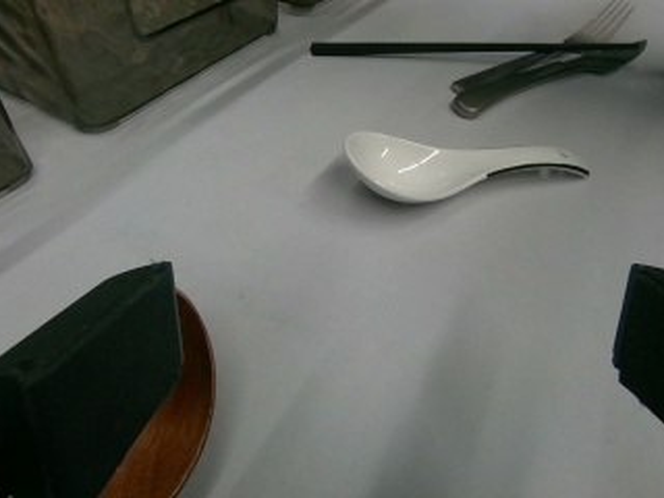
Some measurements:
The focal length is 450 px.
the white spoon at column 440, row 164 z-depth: 19.8cm
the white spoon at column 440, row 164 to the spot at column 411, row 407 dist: 10.7cm
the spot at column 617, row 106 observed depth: 27.6cm
